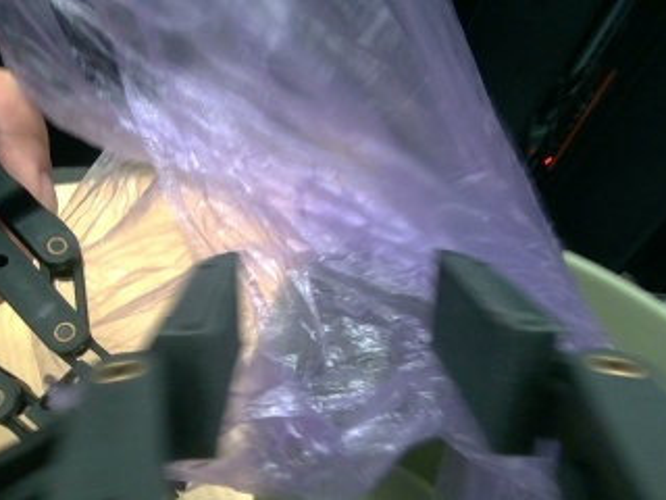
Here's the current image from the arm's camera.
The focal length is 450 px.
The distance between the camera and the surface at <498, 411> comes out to 0.08 m.
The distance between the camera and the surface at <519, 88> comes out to 1.42 m.
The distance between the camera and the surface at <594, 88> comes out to 1.81 m.
